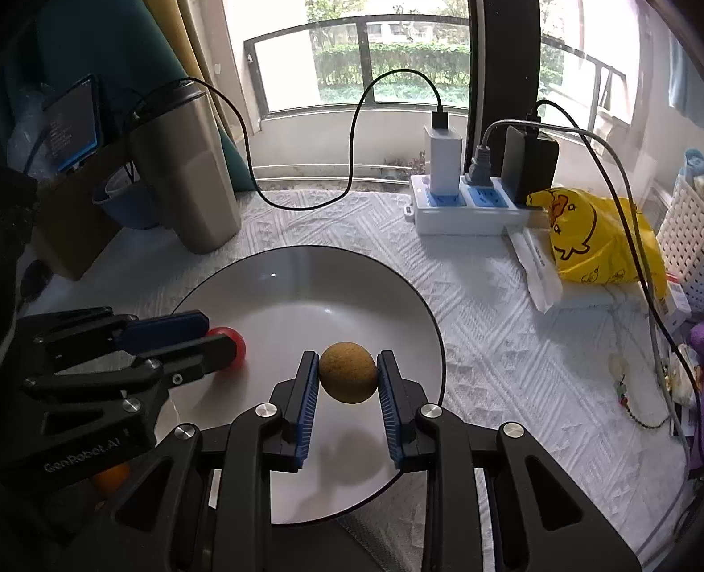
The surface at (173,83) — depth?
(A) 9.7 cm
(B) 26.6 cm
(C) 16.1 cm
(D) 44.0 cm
C

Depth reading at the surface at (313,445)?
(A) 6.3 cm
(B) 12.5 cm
B

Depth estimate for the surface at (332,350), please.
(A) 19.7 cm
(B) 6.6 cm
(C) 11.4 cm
C

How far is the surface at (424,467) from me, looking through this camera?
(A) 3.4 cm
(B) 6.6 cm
B

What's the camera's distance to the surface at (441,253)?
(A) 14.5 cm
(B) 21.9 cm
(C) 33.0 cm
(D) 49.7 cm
B

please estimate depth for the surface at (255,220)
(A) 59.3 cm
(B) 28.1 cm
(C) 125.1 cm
B

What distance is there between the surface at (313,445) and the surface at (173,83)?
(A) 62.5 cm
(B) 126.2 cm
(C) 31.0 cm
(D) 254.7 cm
C

